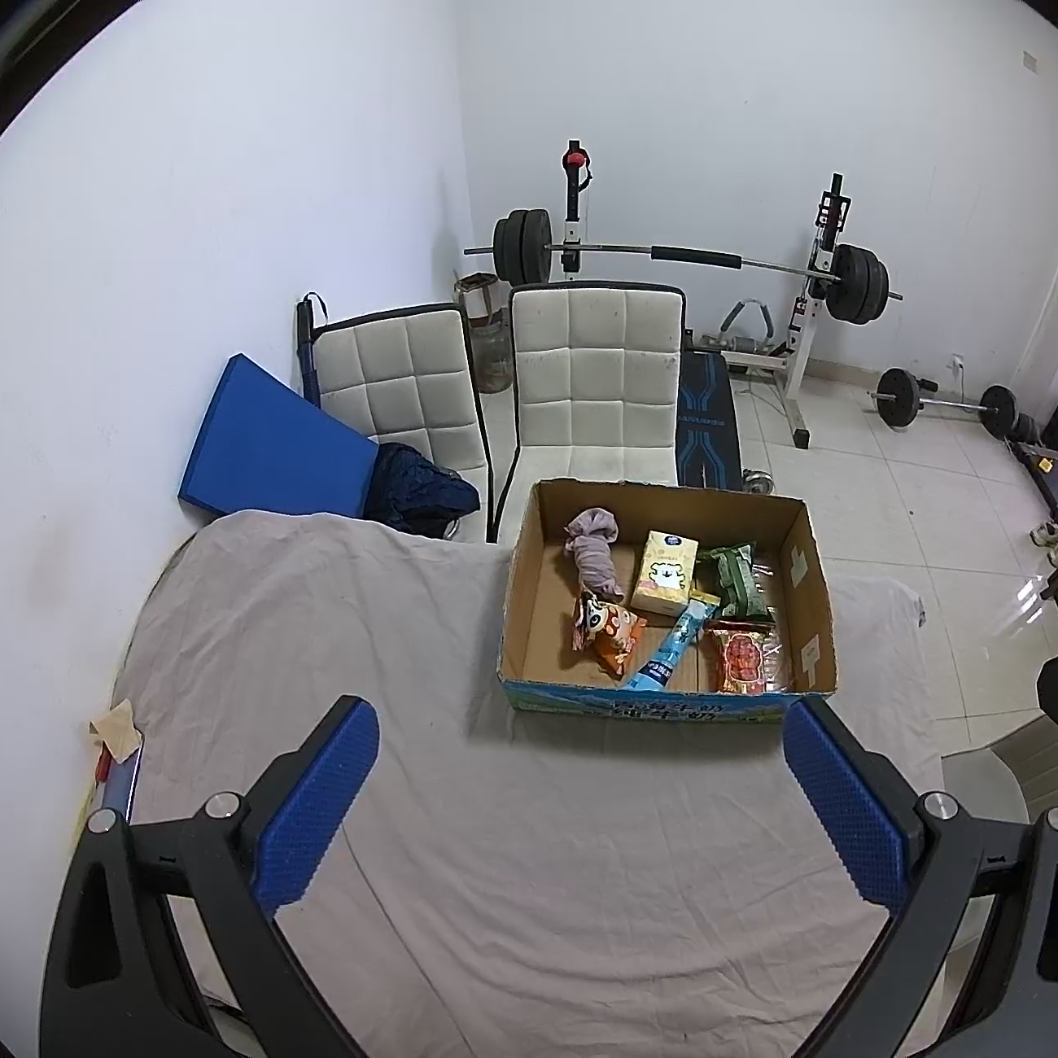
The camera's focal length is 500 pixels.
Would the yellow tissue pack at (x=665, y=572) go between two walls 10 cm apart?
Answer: yep
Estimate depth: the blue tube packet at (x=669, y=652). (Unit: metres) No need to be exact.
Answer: 0.53 m
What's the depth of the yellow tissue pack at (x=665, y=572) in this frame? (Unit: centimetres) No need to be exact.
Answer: 57 cm
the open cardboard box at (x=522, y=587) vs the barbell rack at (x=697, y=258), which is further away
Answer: the barbell rack
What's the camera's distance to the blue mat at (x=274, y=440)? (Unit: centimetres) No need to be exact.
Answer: 80 cm
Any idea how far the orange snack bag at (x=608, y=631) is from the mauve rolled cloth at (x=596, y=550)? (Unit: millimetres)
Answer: 103 mm
